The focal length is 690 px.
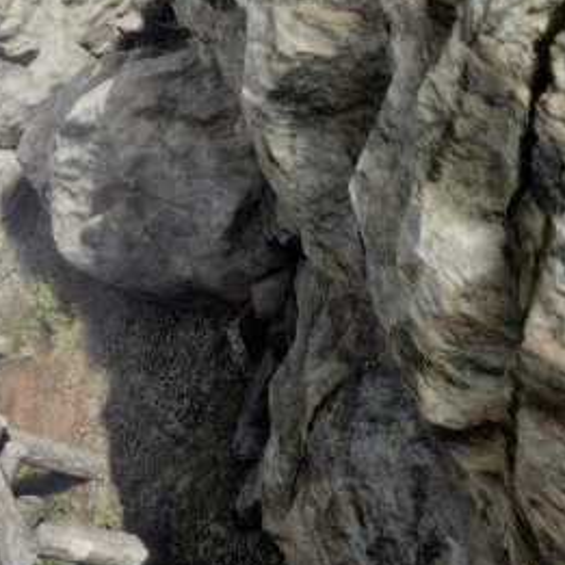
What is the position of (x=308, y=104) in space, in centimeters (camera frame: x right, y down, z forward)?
(12, -90, 337)

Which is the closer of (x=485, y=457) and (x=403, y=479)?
(x=485, y=457)

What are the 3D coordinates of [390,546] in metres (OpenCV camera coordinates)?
(0.70, 1.73, 5.09)

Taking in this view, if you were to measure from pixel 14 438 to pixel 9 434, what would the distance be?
3.7 inches

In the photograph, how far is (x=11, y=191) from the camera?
16920mm

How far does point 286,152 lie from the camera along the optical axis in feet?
11.7

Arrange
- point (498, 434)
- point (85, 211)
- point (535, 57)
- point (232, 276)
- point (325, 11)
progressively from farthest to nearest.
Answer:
point (85, 211) → point (232, 276) → point (325, 11) → point (498, 434) → point (535, 57)

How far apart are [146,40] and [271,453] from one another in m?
12.3

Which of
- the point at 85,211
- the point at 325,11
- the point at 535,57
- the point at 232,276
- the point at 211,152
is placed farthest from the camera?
the point at 85,211

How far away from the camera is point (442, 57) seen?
4.91 ft

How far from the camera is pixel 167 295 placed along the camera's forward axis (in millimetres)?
11828

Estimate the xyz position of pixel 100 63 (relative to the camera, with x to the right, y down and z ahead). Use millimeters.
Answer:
(-3105, -3741, 11121)

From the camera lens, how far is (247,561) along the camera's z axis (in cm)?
935

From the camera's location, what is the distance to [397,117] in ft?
6.19

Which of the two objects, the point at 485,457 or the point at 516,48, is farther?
the point at 485,457

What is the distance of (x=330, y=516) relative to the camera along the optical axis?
17.9 feet

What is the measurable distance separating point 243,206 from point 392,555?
5.44m

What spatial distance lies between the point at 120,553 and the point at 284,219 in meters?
4.91

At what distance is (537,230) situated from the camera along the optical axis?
126cm

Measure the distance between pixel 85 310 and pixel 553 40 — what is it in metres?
13.2

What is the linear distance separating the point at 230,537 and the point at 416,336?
28.8ft

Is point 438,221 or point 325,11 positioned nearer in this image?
point 438,221

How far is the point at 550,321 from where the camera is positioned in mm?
1195
